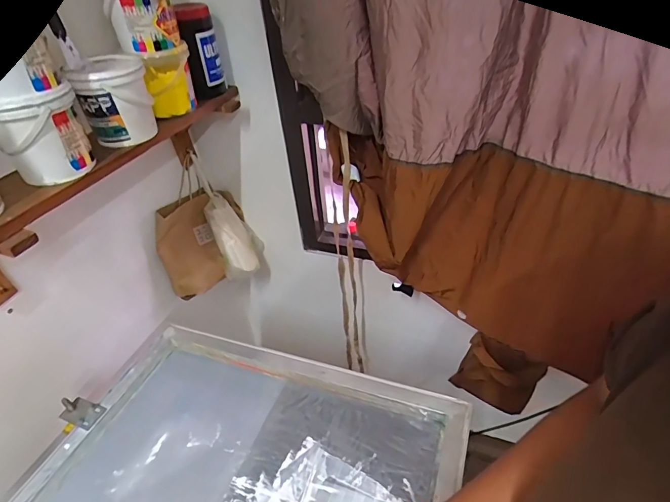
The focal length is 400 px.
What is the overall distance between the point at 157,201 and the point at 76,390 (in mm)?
477

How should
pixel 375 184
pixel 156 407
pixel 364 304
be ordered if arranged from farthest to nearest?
pixel 364 304 → pixel 375 184 → pixel 156 407

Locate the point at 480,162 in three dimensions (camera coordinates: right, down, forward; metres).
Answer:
(0.296, -0.179, 0.813)

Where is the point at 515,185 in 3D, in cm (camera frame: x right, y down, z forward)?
(35.0, -12.6, 77.6)

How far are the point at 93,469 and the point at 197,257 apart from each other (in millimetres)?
548

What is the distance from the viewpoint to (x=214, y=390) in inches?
30.60

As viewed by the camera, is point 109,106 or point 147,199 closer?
point 109,106

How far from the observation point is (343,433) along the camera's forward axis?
0.688 meters

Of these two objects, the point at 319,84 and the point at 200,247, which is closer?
the point at 319,84

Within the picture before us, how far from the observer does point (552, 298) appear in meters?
0.755

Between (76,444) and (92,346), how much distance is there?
0.916ft

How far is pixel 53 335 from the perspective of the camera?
2.793 feet

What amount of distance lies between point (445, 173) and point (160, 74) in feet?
1.865

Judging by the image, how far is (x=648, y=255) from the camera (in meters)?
0.671

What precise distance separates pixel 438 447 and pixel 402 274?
0.435 meters

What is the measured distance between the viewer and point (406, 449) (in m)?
0.657

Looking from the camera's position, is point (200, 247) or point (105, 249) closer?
point (105, 249)

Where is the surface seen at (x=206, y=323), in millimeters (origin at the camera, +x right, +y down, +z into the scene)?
(-369, 208, 1151)

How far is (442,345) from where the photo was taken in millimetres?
1285

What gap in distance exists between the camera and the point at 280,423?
71.3 cm

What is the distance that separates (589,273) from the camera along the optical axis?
0.710 metres

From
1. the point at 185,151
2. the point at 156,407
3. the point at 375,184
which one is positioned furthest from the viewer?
the point at 185,151

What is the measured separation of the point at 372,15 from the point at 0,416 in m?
1.031
